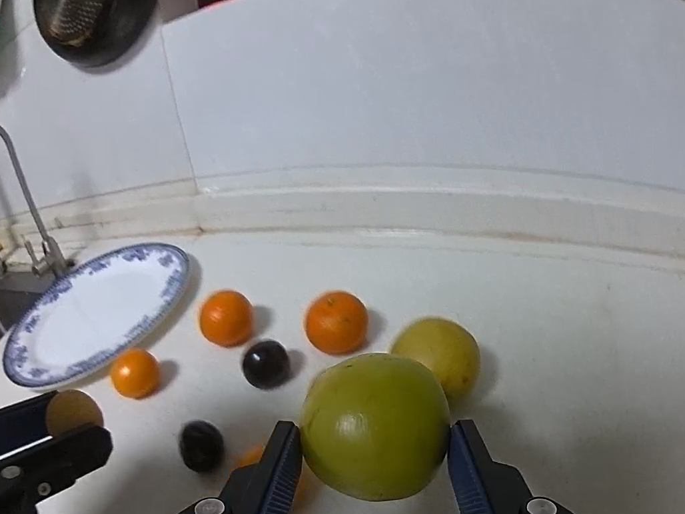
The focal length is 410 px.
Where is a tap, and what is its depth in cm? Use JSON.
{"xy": [52, 262], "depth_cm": 42.7}
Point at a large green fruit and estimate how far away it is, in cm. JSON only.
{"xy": [374, 413], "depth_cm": 10.1}
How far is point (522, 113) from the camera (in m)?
0.303
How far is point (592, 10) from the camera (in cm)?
22.6
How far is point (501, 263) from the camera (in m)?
0.334
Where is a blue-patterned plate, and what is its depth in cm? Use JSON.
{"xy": [114, 298], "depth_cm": 34.8}
